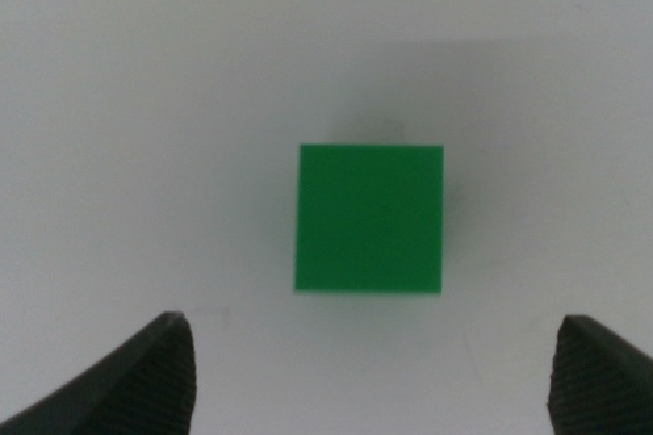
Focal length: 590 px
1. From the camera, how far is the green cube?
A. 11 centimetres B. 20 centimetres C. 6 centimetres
B.
